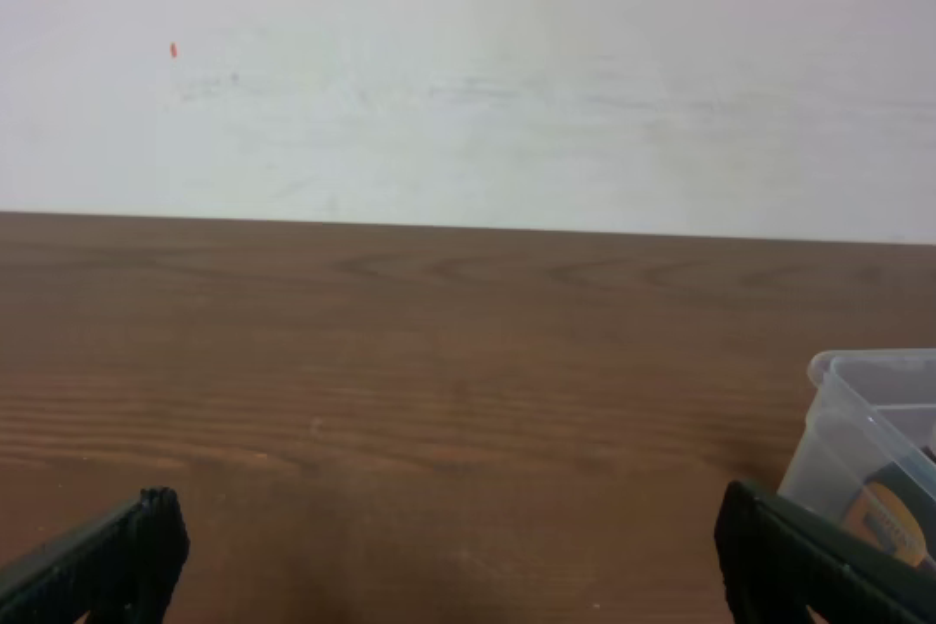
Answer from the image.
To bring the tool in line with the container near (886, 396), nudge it right.
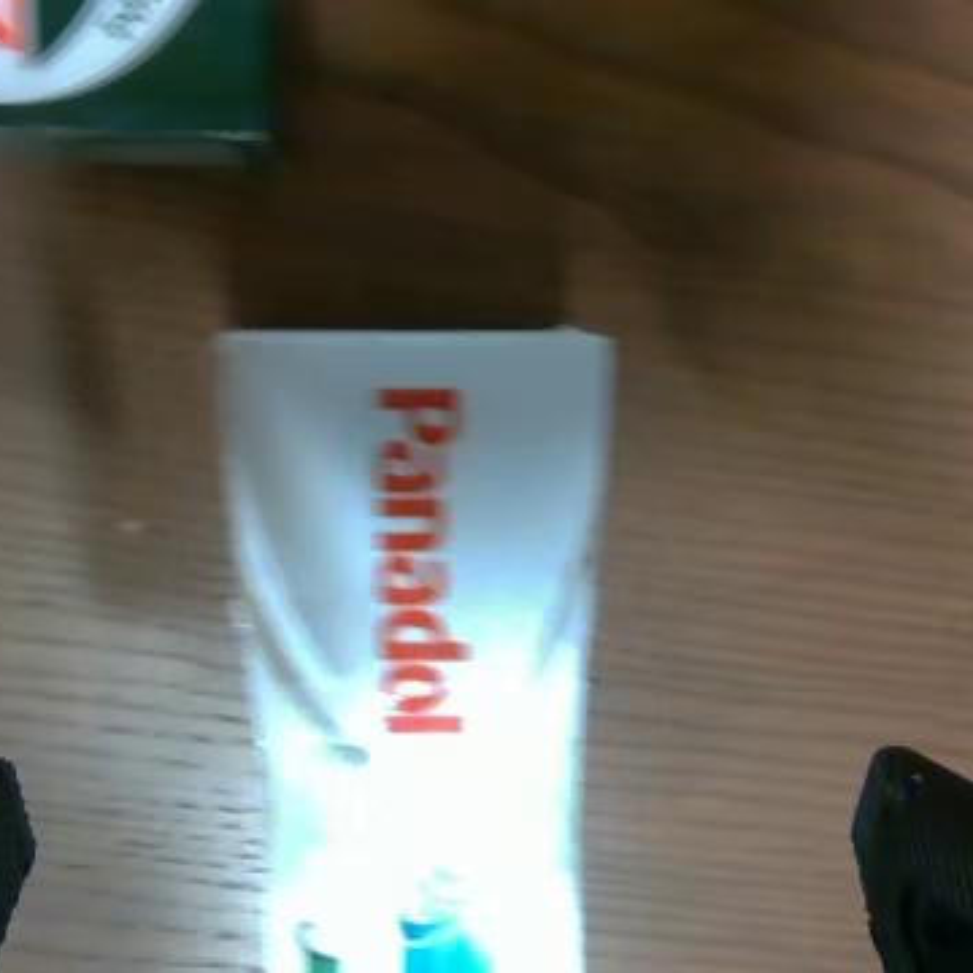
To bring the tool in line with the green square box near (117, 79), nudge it left.
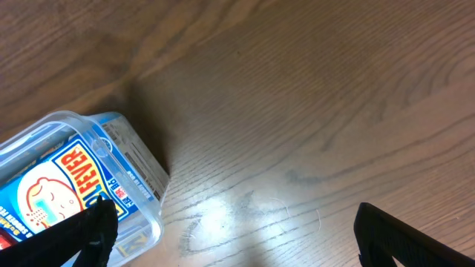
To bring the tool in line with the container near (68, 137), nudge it left.
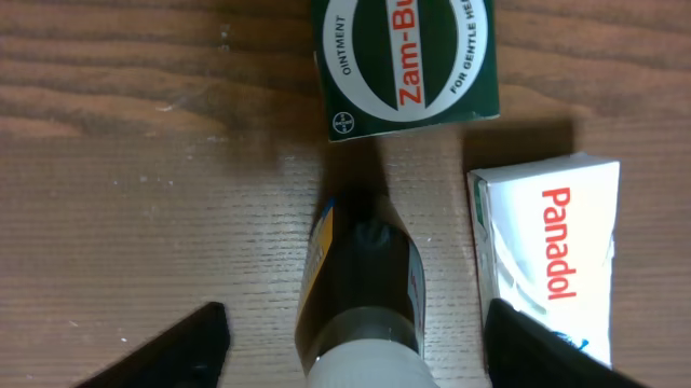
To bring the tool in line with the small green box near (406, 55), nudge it right.
